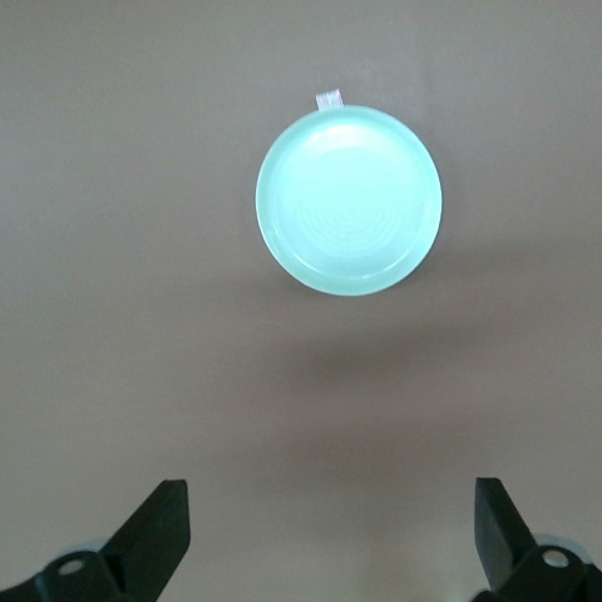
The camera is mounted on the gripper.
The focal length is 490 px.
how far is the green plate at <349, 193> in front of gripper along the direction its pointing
Roughly 343 mm ahead of the tips.
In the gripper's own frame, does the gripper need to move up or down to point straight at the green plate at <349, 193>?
Go up.
